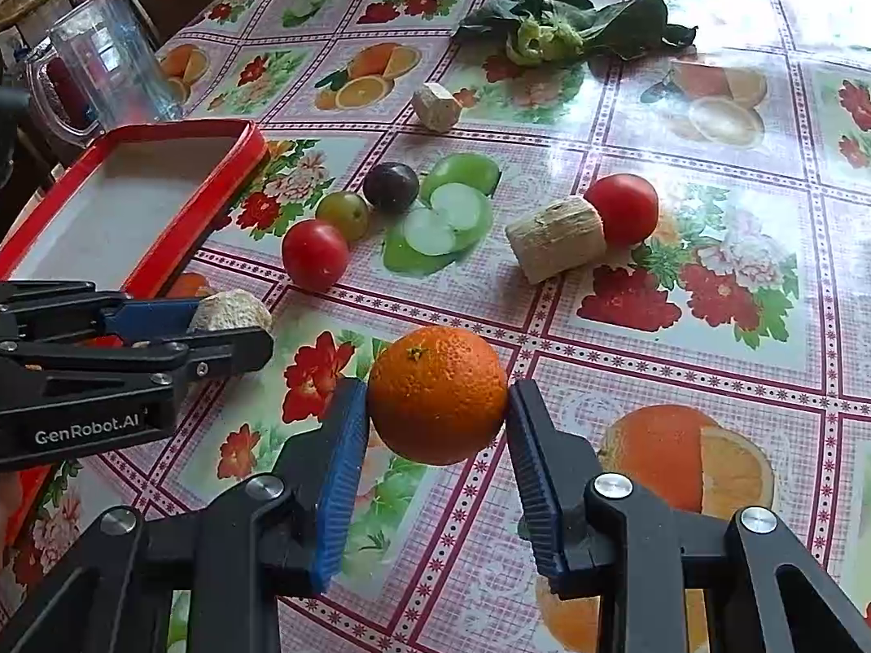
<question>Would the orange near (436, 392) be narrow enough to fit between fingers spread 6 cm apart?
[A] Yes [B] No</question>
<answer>[A]</answer>
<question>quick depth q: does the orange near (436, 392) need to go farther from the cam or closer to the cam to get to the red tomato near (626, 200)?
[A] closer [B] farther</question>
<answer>[B]</answer>
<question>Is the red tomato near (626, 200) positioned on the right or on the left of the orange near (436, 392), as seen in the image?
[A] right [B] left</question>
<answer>[A]</answer>
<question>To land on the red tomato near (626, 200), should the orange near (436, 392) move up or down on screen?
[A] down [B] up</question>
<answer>[B]</answer>
